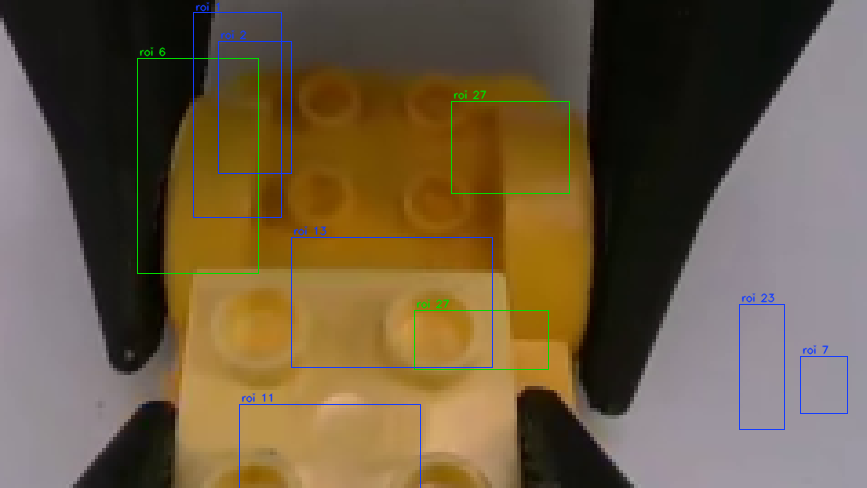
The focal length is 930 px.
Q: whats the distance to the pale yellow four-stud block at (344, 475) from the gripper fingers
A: 0.3 centimeters.
